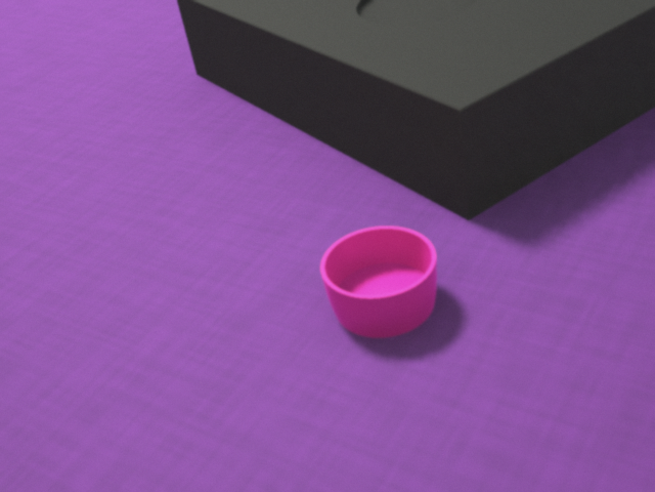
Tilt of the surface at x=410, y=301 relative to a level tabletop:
87 deg
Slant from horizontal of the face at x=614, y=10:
0 deg
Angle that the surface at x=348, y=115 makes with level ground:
90 deg
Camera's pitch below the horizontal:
36 deg
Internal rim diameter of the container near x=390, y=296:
3 centimeters
